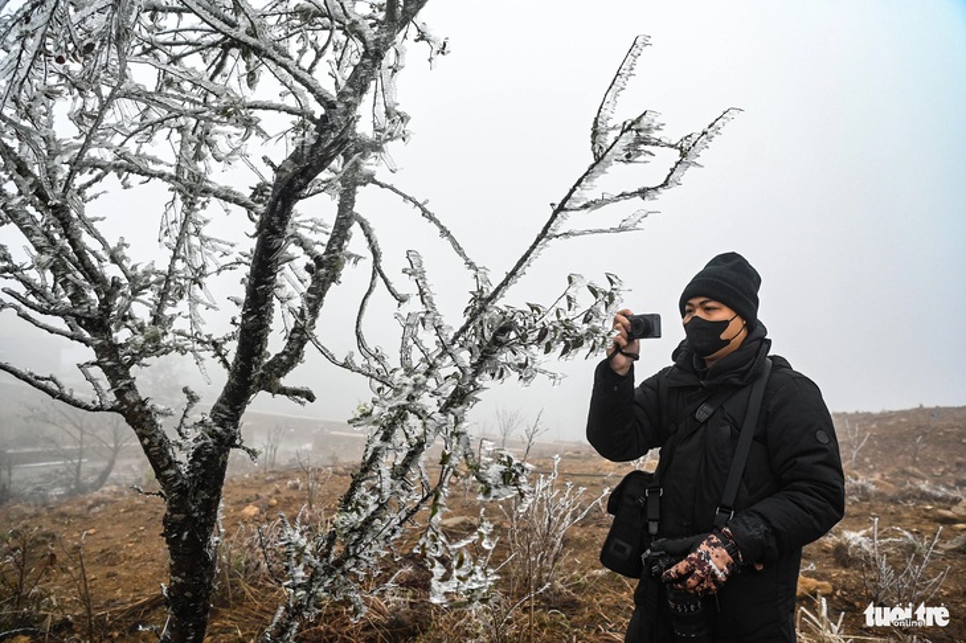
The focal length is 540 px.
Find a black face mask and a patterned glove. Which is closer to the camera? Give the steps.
Black face mask: at (707, 335), depth ≈ 163.8 cm
Patterned glove: at (704, 565), depth ≈ 133.4 cm
Depths: 133.4 < 163.8
Closer to the camera: patterned glove
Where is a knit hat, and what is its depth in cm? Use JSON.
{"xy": [727, 286], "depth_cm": 162.8}
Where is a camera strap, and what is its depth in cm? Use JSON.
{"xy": [743, 447], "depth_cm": 145.0}
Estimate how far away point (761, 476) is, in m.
1.449
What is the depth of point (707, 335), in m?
1.638
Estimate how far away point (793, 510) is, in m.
1.337
